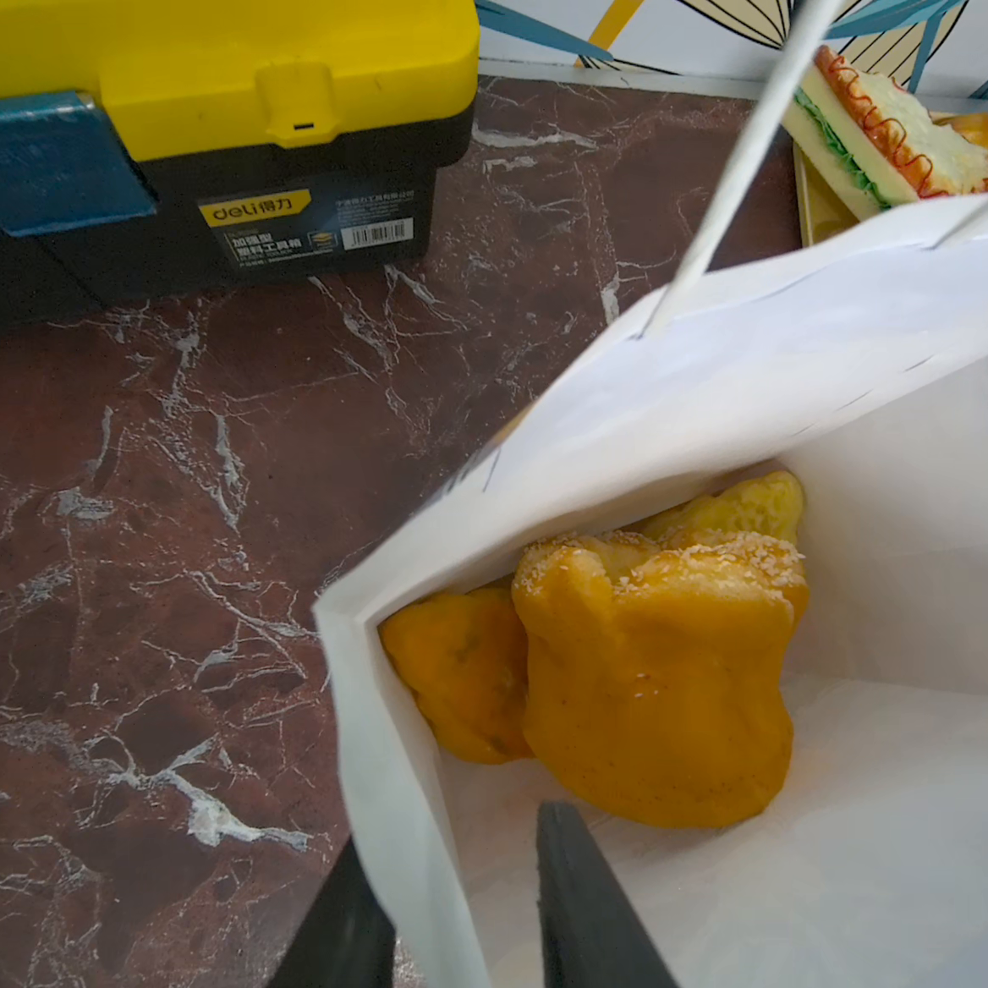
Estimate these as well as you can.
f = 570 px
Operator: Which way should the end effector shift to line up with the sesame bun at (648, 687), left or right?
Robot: Right, judging by the image.
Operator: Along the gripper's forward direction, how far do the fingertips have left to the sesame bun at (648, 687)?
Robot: 6.9 centimeters more.
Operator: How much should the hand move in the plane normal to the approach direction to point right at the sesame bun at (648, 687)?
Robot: Move 5.5 centimeters to the right and 3.7 centimeters down.
